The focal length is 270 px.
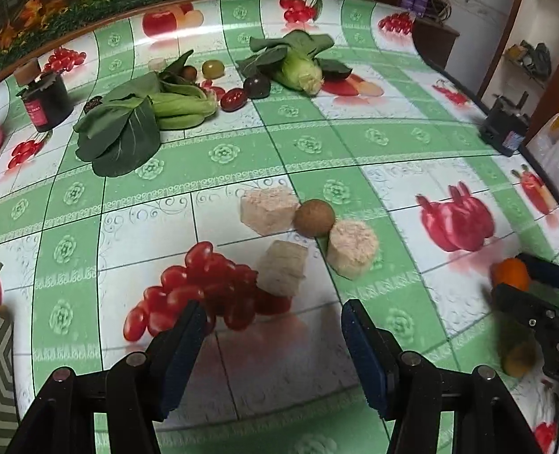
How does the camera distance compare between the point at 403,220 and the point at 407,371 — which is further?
the point at 403,220

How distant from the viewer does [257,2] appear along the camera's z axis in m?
0.307

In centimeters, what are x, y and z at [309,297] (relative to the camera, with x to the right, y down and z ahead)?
(1.6, 3.8, 14.3)

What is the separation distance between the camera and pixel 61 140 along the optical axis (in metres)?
0.210

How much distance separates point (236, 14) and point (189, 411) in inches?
18.04

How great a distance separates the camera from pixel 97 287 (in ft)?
0.442

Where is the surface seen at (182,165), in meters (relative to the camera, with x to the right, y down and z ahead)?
(-0.071, -0.046, 0.191)

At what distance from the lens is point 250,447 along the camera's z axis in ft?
0.320

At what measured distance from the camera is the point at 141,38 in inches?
11.66

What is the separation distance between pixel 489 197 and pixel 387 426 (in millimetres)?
218

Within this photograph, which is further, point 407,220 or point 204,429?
point 407,220

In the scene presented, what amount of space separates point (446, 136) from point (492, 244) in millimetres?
137

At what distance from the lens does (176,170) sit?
188 mm

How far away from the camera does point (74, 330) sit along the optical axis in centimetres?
11.8

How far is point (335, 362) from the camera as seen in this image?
125mm

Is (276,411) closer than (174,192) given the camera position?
Yes

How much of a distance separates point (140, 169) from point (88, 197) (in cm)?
4.7

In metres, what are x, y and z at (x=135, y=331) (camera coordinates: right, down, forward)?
(-0.077, 0.055, 0.124)

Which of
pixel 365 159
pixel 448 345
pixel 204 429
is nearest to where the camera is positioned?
pixel 204 429

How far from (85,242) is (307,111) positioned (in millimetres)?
216

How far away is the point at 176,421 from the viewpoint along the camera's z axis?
0.101 metres

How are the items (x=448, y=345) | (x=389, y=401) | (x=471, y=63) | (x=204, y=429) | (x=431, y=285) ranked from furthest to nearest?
1. (x=471, y=63)
2. (x=431, y=285)
3. (x=448, y=345)
4. (x=204, y=429)
5. (x=389, y=401)

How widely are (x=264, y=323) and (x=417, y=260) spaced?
105 mm
